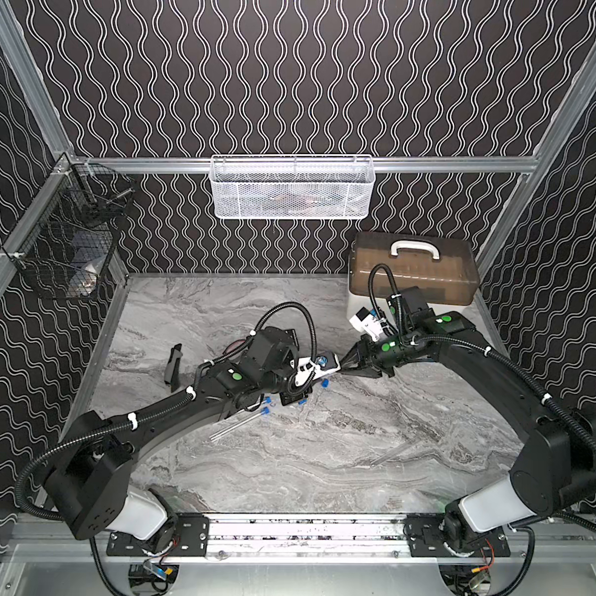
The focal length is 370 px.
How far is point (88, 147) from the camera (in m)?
0.94
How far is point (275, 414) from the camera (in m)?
0.93
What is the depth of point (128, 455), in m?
0.44
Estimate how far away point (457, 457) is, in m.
0.87
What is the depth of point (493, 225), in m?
1.11
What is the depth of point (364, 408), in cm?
94.3
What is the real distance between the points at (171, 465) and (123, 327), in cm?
45.3
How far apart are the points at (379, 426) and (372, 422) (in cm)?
1.8
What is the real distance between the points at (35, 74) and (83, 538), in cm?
90.0
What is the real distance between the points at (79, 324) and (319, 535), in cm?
81.1
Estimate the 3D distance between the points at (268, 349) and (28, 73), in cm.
77.4
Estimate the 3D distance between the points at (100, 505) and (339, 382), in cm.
67.5
